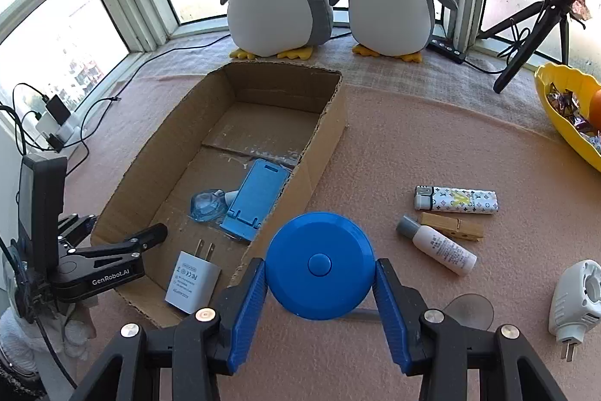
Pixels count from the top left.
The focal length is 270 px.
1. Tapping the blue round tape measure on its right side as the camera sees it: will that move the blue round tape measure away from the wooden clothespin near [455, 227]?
Yes
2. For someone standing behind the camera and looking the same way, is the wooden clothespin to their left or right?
Right
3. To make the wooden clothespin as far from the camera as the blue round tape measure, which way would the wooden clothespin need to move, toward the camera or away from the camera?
Toward the camera
